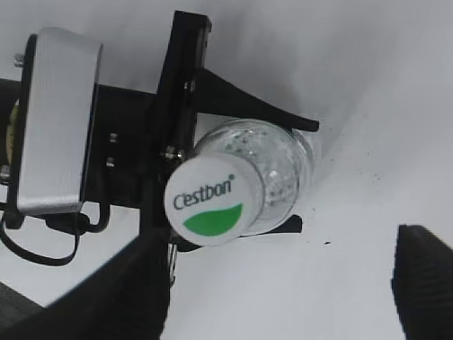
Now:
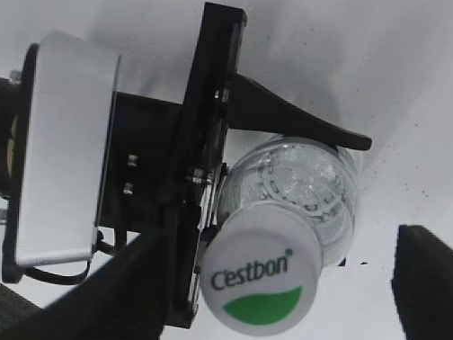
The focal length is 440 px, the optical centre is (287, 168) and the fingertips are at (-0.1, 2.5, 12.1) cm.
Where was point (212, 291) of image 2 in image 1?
[174, 211]
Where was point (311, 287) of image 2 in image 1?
[250, 205]
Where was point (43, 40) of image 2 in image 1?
[41, 32]
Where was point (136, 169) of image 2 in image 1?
[116, 145]
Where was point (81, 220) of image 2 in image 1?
[71, 171]
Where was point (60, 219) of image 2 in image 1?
[54, 170]
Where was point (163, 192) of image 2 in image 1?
[140, 164]
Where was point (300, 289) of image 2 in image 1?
[241, 205]
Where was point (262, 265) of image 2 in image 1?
[212, 188]
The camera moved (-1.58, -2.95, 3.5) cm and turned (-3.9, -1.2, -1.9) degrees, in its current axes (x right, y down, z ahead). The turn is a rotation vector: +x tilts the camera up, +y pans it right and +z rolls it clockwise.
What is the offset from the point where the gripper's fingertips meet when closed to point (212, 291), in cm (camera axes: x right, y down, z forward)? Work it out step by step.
Same point in image 1: (174, 211)
Lens distortion: small
With the camera's turn undone = (174, 211) rotated by (3.9, 1.2, 1.9) degrees = (183, 177)
Disparity in y = 177 - 291 = -114 px
Pixels from centre = 177 - 168 = 9 px
Depth = (focal length * move down - pixels from centre * move ahead) / disparity = (440 * (-2.95) - 9 * 3.5) / (-114) = (-1298 - 31.5) / (-114) = -1329.5 / (-114) = 11.7 cm
Right of the camera = (x - centre x) * depth / focal length = (212 - 287) * 11.7 / 440 = -2.0 cm
Down from the camera = (y - centre y) * depth / focal length = (291 - 168) * 11.7 / 440 = 3.3 cm
From the fingertips = (right, down, depth) - fingertips = (-2.0, 3.3, 11.7) - (-0.1, 2.5, 12.1) = (-1.9, 0.8, -0.4) cm
Between the fingers? yes
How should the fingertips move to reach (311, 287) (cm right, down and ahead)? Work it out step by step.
Same point in image 1: (250, 205)
Lens distortion: small
With the camera's turn undone = (250, 205) rotated by (3.9, 1.2, 1.9) degrees = (259, 174)
Disparity in y = 174 - 287 = -113 px
Pixels from centre = 174 - 168 = 6 px
Depth = (focal length * move down - pixels from centre * move ahead) / disparity = (440 * (-2.95) - 6 * 3.5) / (-113) = (-1298 - 21) / (-113) = -1319 / (-113) = 11.7 cm
Right of the camera = (x - centre x) * depth / focal length = (311 - 287) * 11.7 / 440 = 0.6 cm
Down from the camera = (y - centre y) * depth / focal length = (287 - 168) * 11.7 / 440 = 3.2 cm
From the fingertips = (right, down, depth) - fingertips = (0.6, 3.2, 11.7) - (-0.1, 2.5, 12.1) = (0.7, 0.7, -0.4) cm
Between the fingers? yes
